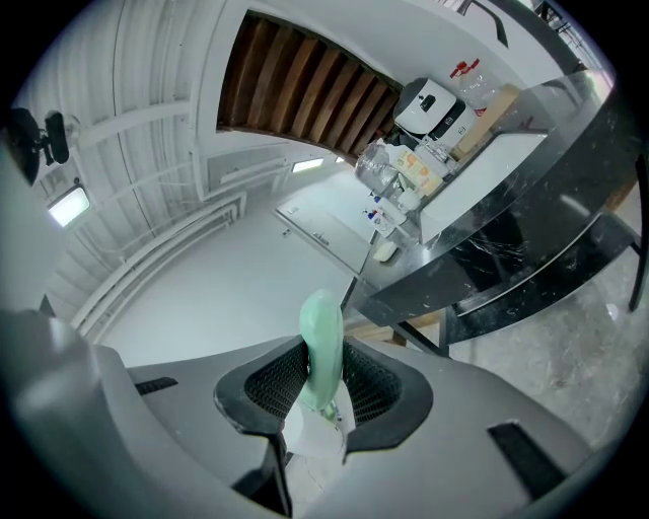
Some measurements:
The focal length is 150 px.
The camera is separated from the point at (x=335, y=121) by 1.68 meters.
From the point at (x=229, y=221) to the point at (x=236, y=154) it is 0.97 meters.
The segment joining the point at (x=307, y=158) and the point at (x=308, y=121) has a length of 1.94 meters.
The segment joining the point at (x=382, y=170) and the point at (x=335, y=121) has a length of 1.14 meters.
Between the point at (x=229, y=221) and the point at (x=382, y=170), the object deeper in the scene is the point at (x=229, y=221).
Of the point at (x=355, y=260) and the point at (x=308, y=121), the one sitting further away is the point at (x=355, y=260).
Of the point at (x=307, y=158) and the point at (x=236, y=154), the more distant from the viewpoint is the point at (x=307, y=158).
